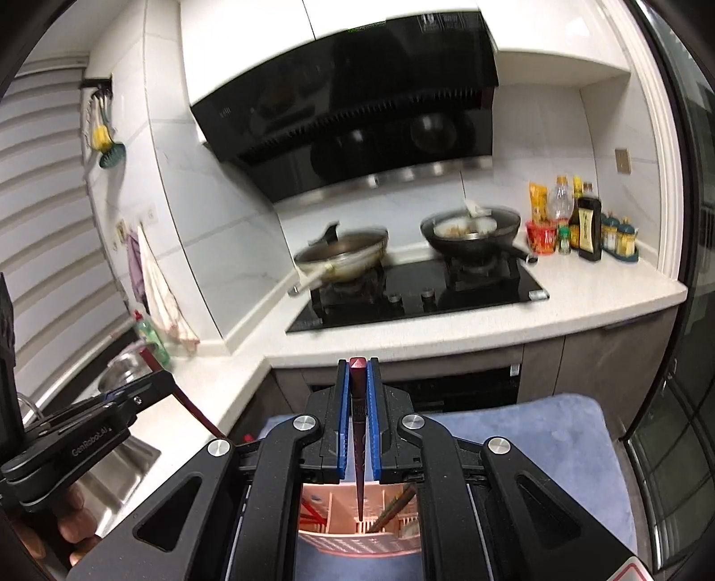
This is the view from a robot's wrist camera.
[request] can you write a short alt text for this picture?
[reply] a robot gripper holds a dark red stick in a kitchen with pans on the stove.
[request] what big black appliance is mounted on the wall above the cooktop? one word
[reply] hood
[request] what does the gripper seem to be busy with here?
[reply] putting chopsticks in a basket
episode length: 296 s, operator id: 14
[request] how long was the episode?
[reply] 296 s
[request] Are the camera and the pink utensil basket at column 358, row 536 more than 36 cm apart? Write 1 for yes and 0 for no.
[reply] 0
